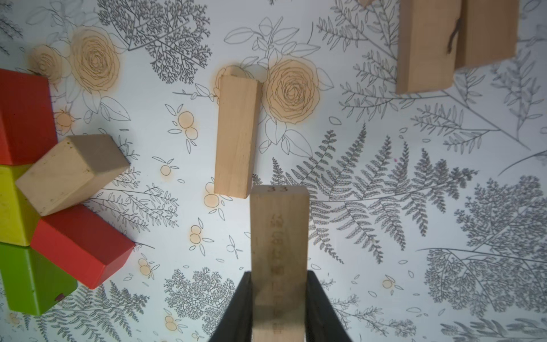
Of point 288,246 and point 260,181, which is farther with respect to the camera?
point 260,181

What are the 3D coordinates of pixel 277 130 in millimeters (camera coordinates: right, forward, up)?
(1, 141, 29)

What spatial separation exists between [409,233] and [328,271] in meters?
0.069

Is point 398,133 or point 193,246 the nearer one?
point 398,133

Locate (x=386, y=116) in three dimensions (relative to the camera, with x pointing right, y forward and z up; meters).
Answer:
(0.077, 0.133, 0.036)

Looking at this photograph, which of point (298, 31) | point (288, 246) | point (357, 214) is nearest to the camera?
point (288, 246)

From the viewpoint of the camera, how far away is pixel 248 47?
0.131 metres

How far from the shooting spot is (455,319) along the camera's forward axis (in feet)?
0.519

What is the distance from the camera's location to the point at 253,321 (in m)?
0.070

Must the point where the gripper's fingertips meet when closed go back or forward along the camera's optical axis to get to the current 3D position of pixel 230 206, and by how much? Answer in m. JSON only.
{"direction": "forward", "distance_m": 0.061}

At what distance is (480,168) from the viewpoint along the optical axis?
0.134 m

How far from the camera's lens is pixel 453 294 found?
15.4cm

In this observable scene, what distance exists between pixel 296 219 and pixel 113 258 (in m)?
0.164

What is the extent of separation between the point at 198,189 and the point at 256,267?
0.096 metres

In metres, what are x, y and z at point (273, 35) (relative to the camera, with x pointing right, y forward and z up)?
(-0.001, 0.128, 0.085)

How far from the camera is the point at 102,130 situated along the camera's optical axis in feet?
0.505

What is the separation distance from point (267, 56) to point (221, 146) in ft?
0.216

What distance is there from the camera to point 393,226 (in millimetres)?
147

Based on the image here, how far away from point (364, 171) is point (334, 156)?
0.96 inches

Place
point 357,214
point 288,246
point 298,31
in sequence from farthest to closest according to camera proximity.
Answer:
point 357,214, point 298,31, point 288,246

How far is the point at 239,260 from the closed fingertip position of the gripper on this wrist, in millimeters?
80

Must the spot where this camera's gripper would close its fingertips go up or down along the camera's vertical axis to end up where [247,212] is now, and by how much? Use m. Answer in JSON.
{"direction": "up", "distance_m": 0.020}

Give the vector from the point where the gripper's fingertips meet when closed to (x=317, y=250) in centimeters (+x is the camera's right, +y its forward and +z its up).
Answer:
(3.3, 6.2, -0.9)

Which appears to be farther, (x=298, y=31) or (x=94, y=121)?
(x=94, y=121)

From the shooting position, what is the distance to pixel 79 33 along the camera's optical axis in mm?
141

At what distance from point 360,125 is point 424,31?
0.058m

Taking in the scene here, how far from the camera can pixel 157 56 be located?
139 millimetres
